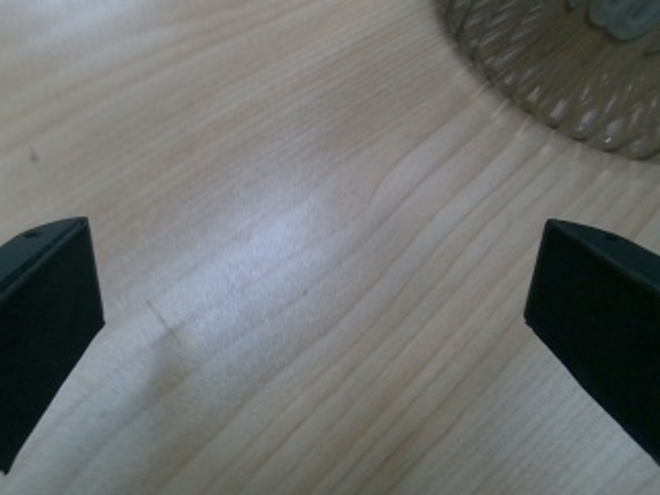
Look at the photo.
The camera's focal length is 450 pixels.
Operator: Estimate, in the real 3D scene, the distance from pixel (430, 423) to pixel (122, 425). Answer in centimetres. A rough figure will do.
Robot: ~9 cm
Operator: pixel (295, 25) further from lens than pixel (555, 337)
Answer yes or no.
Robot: yes
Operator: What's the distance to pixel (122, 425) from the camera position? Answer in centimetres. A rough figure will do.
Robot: The camera is 12 cm from pixel (122, 425).
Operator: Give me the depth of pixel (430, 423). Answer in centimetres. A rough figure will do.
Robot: 14 cm or so.
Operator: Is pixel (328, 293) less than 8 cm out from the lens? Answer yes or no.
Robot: no
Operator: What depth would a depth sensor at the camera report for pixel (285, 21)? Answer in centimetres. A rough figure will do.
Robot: Roughly 18 cm from the viewpoint.
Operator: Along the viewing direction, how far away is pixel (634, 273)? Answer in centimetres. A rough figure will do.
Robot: Depth: 7 cm.
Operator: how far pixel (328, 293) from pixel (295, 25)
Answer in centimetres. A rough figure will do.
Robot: Close to 11 cm.
